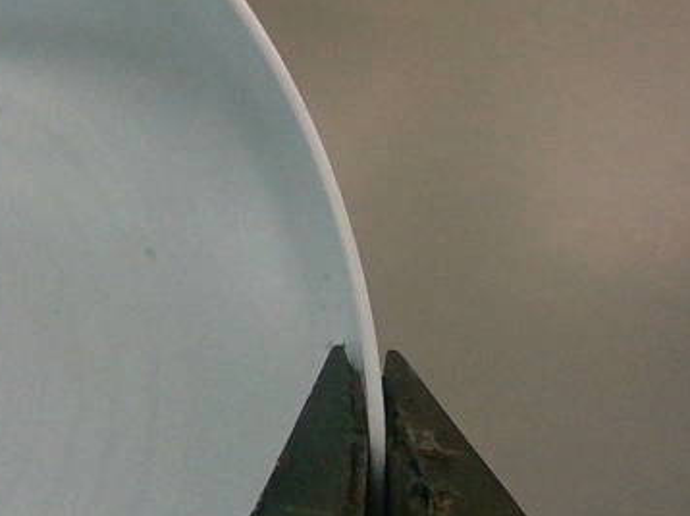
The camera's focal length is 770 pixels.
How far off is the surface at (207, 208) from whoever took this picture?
4.4in
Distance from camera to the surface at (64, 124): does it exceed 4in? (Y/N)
Y
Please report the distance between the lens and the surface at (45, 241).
4.8in
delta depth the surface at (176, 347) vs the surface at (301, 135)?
1.1in
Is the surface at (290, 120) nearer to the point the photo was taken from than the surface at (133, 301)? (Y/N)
Y
